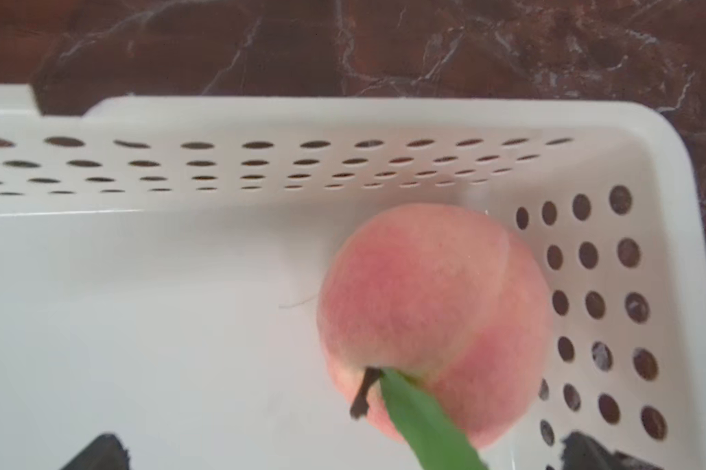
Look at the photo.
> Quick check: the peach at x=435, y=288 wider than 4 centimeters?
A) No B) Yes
B)
